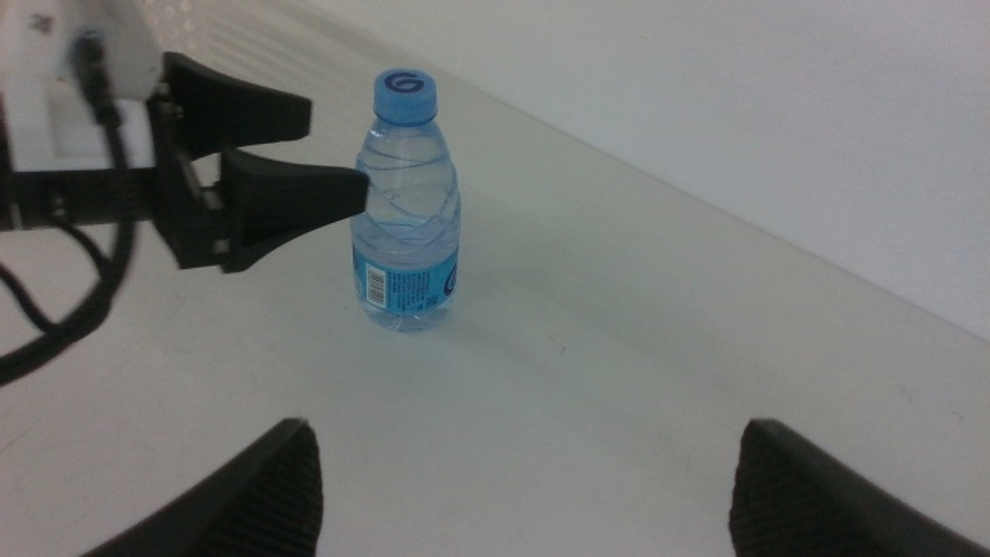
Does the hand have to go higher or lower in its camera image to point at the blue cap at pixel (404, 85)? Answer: Up
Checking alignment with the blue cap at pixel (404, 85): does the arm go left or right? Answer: Left
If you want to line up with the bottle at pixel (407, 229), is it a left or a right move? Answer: Left
